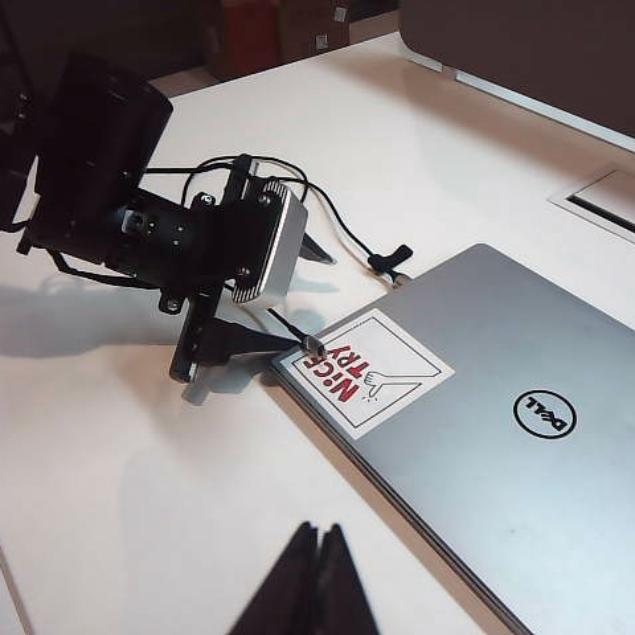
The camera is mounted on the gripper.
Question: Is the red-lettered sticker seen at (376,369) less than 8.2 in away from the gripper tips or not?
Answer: No

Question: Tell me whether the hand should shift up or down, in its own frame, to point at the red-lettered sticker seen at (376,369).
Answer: Down

